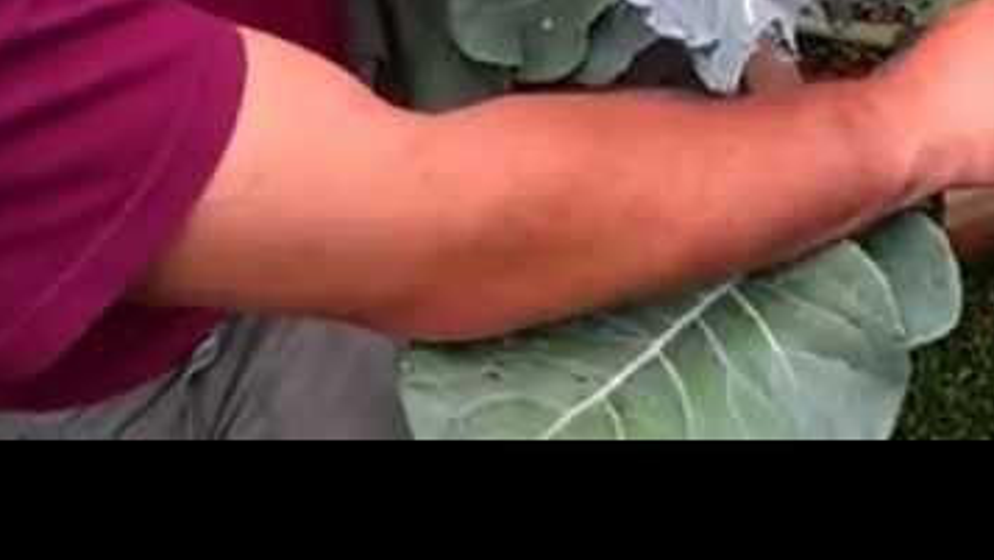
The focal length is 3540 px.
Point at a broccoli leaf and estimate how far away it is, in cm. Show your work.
Location: (686, 366)
Opposite edges: (407, 399), (909, 338)
Apparent span = sqrt((909 - 407)^2 + (399 - 338)^2) = 506 px
Actual span ≈ 25.1 cm
Depth = focal length * actual span / apparent span = 3540 * 25.1 / 506 = 175.6 cm
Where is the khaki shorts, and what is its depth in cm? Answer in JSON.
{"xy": [274, 349], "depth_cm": 189.3}
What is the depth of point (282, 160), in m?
1.589
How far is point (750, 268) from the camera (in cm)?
178.3
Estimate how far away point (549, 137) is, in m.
1.675
